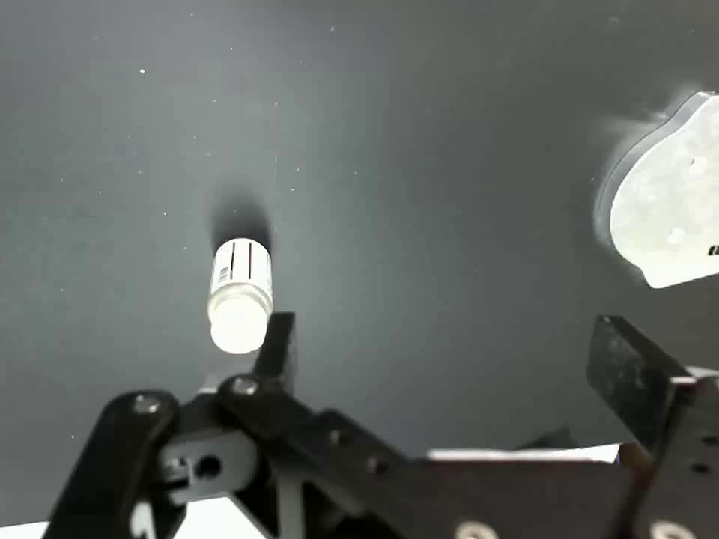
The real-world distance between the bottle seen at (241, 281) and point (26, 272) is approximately 20 centimetres.
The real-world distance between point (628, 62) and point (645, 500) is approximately 47 centimetres.
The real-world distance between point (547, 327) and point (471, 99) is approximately 27 centimetres.
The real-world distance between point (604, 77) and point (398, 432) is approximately 42 centimetres.
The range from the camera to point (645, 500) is 8 centimetres.
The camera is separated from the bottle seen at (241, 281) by 42 centimetres.
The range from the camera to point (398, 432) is 64 centimetres.
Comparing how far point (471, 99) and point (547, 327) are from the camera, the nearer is point (471, 99).
